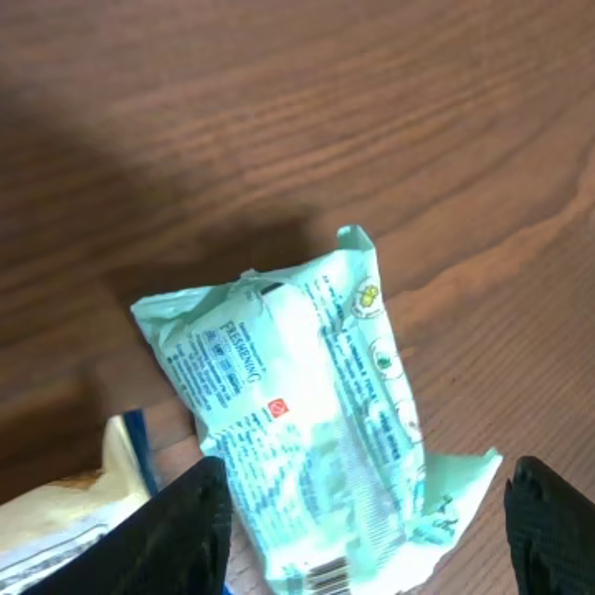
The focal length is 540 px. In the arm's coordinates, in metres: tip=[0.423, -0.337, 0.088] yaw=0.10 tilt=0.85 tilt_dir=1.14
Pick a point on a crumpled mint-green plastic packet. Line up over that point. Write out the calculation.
Crumpled mint-green plastic packet: at (309, 405)
Spot straight below the gripper: (246, 468)
Gap right in the picture ≈ 0.016 m
Gap up in the picture ≈ 0.018 m
Picture right, in the arm's axes = (cos(yaw), sin(yaw)) = (cos(0.10), sin(0.10)) = (0.995, 0.100)
Picture up, in the arm's axes = (-sin(yaw), cos(yaw)) = (-0.100, 0.995)
Move = gap right × picture right + gap up × picture up = 0.016 × (0.995, 0.100) + 0.018 × (-0.100, 0.995) = (0.014, 0.020) m
New position = tip + move = (0.423, -0.337) + (0.014, 0.020) = (0.437, -0.317) m
Distance to move = √(0.014² + 0.020²) = 0.024 m
Already lined up (within 0.02 m)? 0.024 ≥ 0.02, so no
